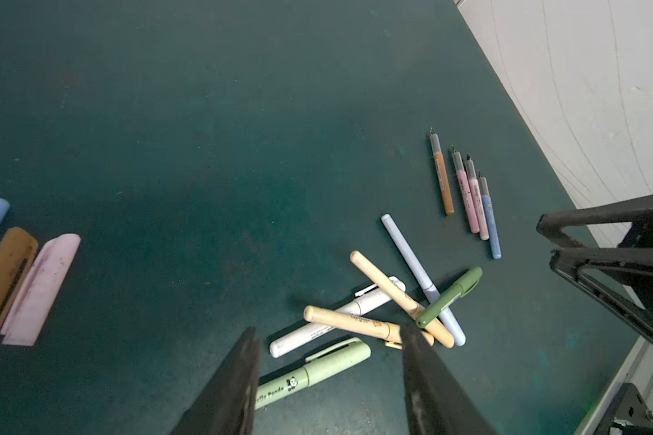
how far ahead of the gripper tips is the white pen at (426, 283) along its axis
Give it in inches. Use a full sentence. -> The approach-axis offset between the TCP and the white pen at (426, 283) is 6.5 in.
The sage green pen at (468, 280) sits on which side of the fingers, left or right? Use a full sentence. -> The sage green pen at (468, 280) lies to the gripper's right.
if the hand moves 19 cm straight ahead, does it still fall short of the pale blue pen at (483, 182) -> Yes
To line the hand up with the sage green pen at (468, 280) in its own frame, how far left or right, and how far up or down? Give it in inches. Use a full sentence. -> The sideways and vertical offset from the gripper's axis to the sage green pen at (468, 280) is 6.1 in to the right and 6.3 in down.
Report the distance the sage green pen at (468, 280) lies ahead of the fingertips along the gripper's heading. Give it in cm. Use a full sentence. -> Depth-wise, along the approach, the sage green pen at (468, 280) lies in front of the fingers by 18.4 cm.
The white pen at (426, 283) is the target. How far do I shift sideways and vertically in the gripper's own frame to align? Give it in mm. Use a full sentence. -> To line the gripper up with the white pen at (426, 283) in its own frame, it should move 102 mm to the right and 144 mm down.
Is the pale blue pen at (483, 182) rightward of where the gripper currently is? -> Yes
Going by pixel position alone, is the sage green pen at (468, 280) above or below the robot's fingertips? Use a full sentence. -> In the camera image, the sage green pen at (468, 280) is above the robot's fingertips.
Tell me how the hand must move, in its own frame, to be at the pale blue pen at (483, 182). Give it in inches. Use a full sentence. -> The hand-frame displacement from the fingertips to the pale blue pen at (483, 182) is 8.9 in to the right, 4.7 in down and 12.5 in forward.
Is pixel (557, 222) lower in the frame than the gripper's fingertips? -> No.
